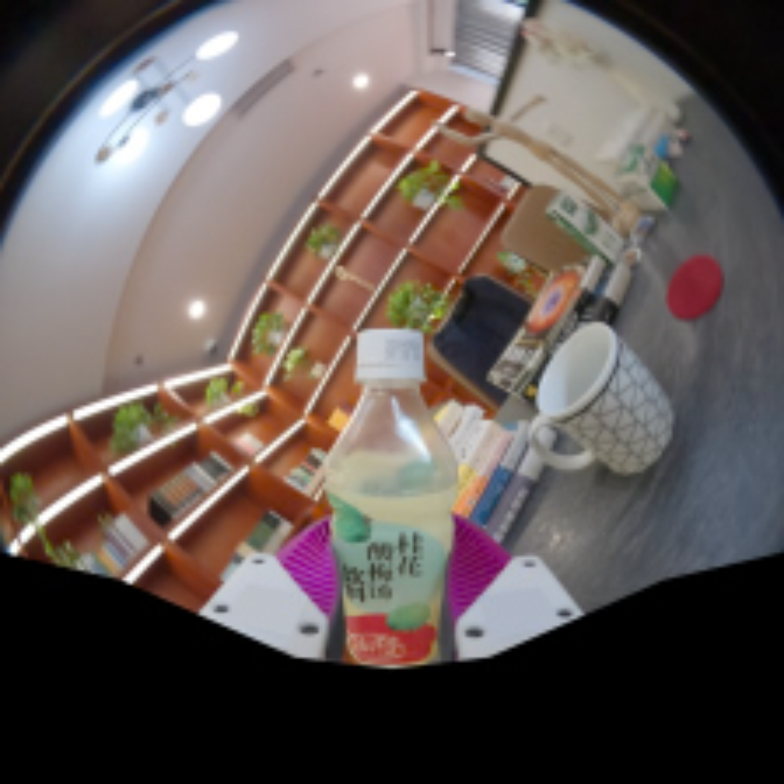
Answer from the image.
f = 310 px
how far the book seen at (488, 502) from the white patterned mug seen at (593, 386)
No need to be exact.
approximately 0.19 metres
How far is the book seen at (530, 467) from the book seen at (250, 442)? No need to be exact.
approximately 2.14 metres
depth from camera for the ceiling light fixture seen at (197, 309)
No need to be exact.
approximately 1.96 metres
